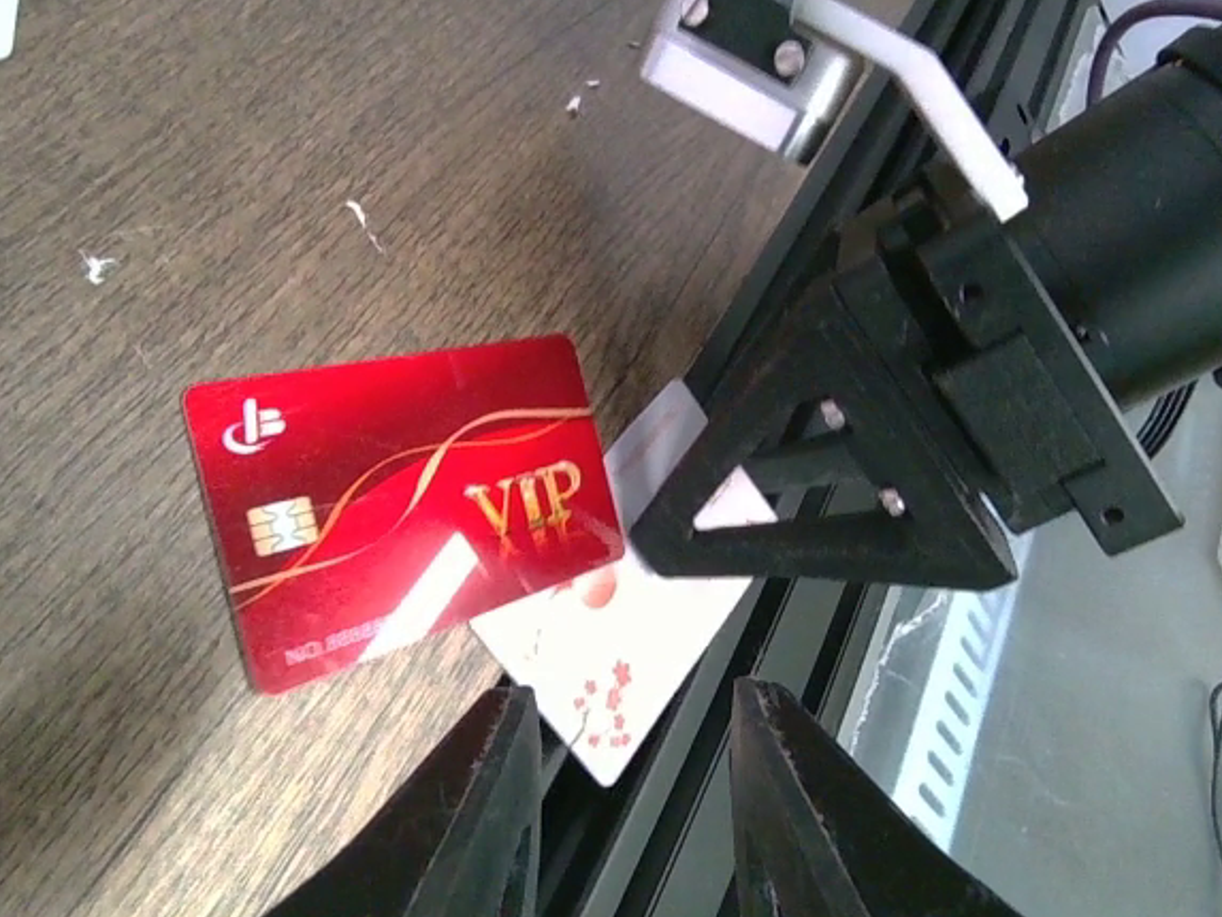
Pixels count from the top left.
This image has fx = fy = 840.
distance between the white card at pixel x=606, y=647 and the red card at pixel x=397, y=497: 60 millimetres.
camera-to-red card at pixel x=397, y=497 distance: 160 millimetres.
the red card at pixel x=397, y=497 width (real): 53 millimetres.
